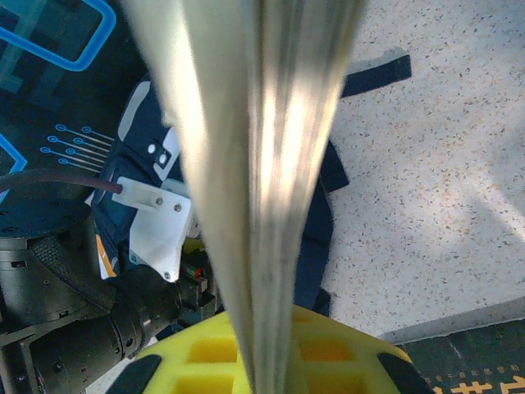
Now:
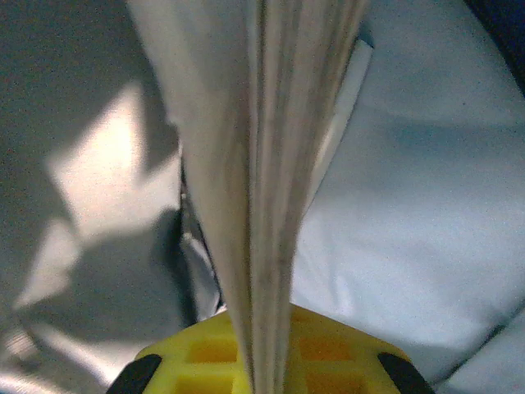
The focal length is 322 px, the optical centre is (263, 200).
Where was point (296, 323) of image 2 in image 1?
on the gripper
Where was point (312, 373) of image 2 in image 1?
on the gripper
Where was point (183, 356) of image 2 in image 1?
on the gripper
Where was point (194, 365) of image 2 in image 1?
on the gripper
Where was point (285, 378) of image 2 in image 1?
on the gripper
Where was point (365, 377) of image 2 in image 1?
on the gripper
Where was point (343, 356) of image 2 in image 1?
on the gripper
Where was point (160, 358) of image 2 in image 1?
on the gripper
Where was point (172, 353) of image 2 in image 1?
on the gripper
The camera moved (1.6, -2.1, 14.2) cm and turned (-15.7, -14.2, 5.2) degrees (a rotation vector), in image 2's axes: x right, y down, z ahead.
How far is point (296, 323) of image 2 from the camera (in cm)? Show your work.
Same point in image 1: it moves with the camera, so can't triangulate
Depth by eye ≈ 7.5 cm
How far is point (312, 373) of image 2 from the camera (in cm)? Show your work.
Same point in image 1: it moves with the camera, so can't triangulate
Depth by eye ≈ 5.8 cm
